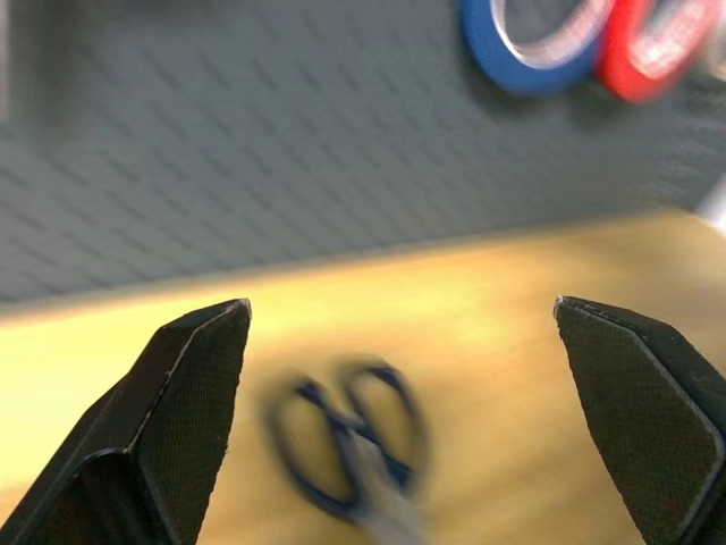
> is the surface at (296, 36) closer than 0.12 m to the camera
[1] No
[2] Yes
1
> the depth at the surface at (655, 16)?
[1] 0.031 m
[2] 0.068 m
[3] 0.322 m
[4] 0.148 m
3
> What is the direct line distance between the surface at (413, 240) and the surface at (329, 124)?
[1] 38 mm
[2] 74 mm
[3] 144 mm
3
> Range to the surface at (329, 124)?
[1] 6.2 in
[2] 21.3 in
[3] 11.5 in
3
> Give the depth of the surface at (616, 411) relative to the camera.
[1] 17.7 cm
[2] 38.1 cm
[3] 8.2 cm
3
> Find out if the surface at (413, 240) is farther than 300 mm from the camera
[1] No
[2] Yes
2
